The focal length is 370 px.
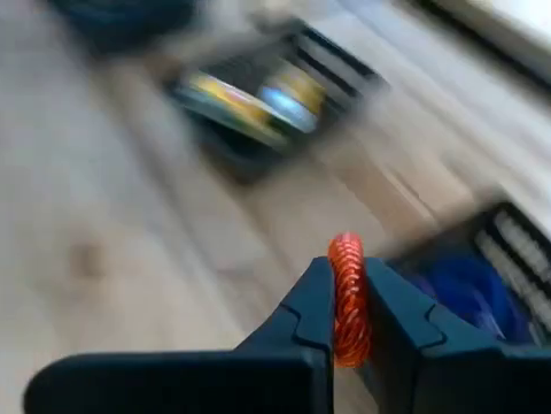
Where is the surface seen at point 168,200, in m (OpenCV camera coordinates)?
(-0.084, -0.005, 0.307)

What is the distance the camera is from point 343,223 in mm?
297

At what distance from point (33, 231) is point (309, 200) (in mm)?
205

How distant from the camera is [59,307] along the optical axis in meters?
0.258

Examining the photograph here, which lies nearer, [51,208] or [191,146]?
[51,208]

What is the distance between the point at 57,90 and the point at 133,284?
22.5 centimetres

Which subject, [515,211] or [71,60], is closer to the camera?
[515,211]

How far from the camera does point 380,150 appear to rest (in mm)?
343

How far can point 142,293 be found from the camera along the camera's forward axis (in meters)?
0.263

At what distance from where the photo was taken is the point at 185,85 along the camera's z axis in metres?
0.309

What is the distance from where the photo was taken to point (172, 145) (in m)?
0.340

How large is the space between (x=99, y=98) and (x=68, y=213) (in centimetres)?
13.1

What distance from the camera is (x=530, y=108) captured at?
383 mm

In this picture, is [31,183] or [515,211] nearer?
[515,211]

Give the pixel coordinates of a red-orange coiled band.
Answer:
(346, 276)

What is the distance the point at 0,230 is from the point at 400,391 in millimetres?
314

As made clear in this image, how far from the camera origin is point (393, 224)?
0.297 m

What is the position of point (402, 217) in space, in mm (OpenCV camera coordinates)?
(106, 9, 301)
